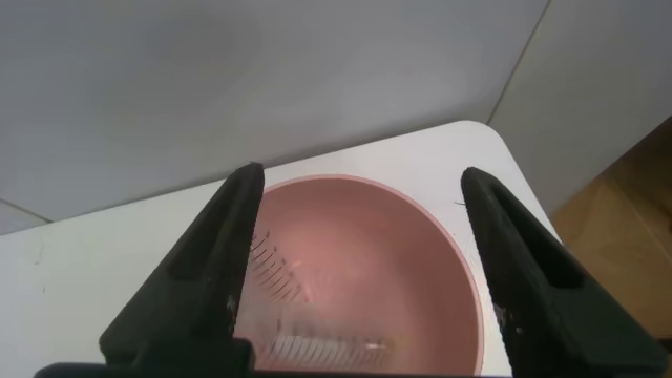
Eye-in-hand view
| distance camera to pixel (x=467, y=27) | 21.6 centimeters |
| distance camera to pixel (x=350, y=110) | 25.7 centimeters |
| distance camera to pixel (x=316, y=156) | 29.2 centimeters |
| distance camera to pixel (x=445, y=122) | 30.5 centimeters |
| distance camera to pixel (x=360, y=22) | 19.3 centimeters |
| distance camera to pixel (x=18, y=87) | 17.5 centimeters |
